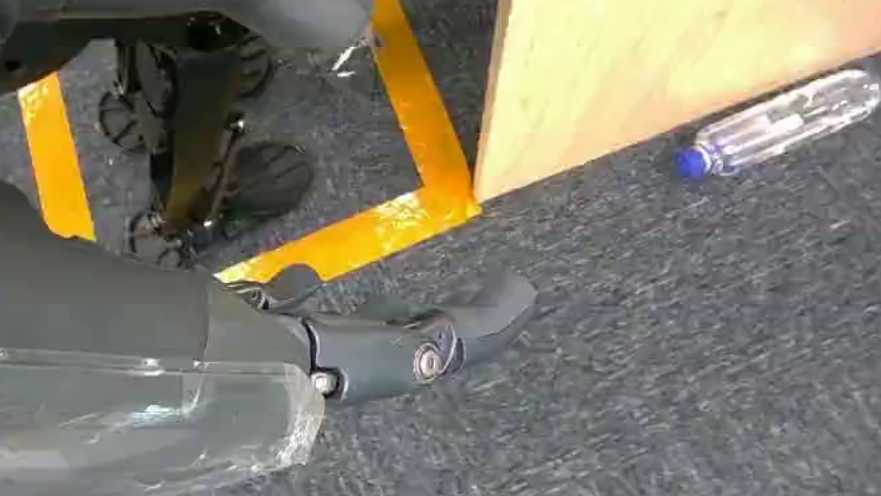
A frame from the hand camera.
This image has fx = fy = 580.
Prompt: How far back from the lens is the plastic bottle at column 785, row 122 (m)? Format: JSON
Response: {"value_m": 0.684}

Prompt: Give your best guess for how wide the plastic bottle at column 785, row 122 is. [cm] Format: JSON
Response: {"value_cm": 6.2}

